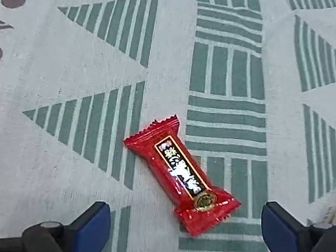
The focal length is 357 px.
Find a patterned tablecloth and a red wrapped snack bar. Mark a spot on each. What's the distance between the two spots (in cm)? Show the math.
Patterned tablecloth: at (9, 5), depth ≈ 22.1 cm
Red wrapped snack bar: at (181, 175), depth ≈ 19.9 cm
Offset in the image plane ≈ 16.7 cm
Depth offset = 22.1 - 19.9 = 2.2 cm
Straight-line distance = sqrt(offset in the image plane^2 + depth offset^2) = sqrt(16.7^2 + 2.2^2) = 16.8 cm
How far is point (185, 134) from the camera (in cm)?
22.1
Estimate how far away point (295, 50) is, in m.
0.273
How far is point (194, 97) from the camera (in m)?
0.234
